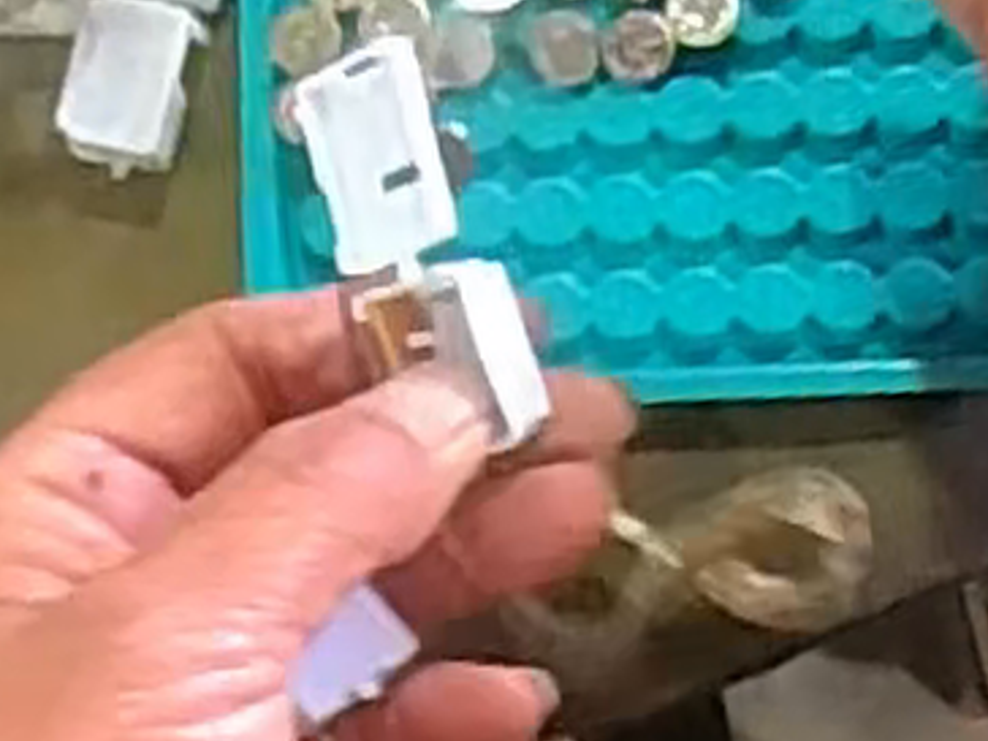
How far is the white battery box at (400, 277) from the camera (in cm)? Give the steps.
Endpoints: (340, 57), (503, 451)
Real span ≈ 5.6 cm
Span in pixels = √((503 − 340)² + (451 − 57)²) = 426 px
Focal length ≈ 2140 px
Distance = focal length × real span / span in pixels = 2140 × 5.6 / 426 = 28.1 cm
